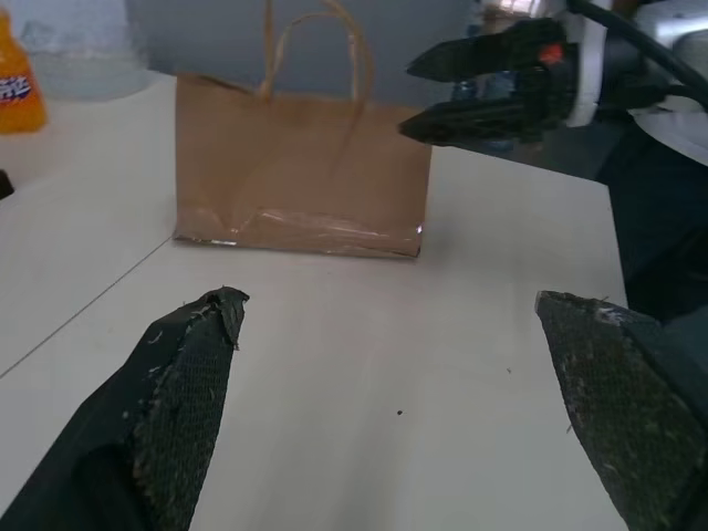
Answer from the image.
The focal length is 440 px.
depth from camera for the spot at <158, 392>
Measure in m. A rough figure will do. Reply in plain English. Depth: 0.06 m.
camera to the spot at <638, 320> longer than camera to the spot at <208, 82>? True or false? false
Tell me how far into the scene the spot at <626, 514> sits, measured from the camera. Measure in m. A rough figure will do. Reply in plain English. Its depth is about 0.07 m.
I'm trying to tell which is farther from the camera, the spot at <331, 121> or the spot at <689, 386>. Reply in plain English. The spot at <331, 121> is more distant.
